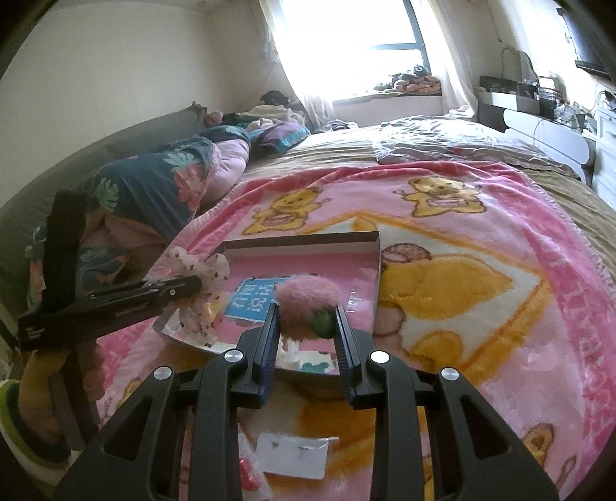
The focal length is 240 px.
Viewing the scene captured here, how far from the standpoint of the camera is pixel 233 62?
214.6cm

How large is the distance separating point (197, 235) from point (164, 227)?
0.097 m

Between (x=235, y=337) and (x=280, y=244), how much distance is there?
0.182 meters

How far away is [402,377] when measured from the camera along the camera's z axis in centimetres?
6.4

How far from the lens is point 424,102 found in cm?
203.7

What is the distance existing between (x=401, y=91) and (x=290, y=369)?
289.3 centimetres

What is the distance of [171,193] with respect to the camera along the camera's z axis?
0.560 meters

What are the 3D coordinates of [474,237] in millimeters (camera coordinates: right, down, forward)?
(281, -26, 321)

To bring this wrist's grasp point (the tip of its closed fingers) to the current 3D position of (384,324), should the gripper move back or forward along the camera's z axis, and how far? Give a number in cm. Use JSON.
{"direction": "forward", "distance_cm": 12.8}

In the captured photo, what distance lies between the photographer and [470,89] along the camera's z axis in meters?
1.600

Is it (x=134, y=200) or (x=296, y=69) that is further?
(x=296, y=69)

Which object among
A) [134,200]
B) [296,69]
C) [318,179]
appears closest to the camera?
[134,200]

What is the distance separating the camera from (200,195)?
633 millimetres

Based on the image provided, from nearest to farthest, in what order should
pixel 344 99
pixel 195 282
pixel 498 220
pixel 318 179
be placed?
1. pixel 195 282
2. pixel 498 220
3. pixel 318 179
4. pixel 344 99

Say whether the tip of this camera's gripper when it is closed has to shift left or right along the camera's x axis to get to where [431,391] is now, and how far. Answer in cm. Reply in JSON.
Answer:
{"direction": "right", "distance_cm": 4.0}

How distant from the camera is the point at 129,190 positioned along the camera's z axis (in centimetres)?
46.8

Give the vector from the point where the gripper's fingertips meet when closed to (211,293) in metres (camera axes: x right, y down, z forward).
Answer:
(-0.093, 0.003, 0.088)

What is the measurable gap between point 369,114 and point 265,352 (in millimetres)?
2882

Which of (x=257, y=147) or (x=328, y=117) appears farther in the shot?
(x=328, y=117)

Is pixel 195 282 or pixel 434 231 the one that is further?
pixel 434 231

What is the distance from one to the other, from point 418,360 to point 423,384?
0.175m

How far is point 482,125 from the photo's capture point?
39.69 inches

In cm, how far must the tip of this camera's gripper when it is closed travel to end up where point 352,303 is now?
17.4

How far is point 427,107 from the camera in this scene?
2.062 m

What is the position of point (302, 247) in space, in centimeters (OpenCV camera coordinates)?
(-0.6, -1.0, 40.1)

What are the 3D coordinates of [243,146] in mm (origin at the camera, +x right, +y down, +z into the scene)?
(-319, -546, 1096)

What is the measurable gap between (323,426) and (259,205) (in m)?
0.589
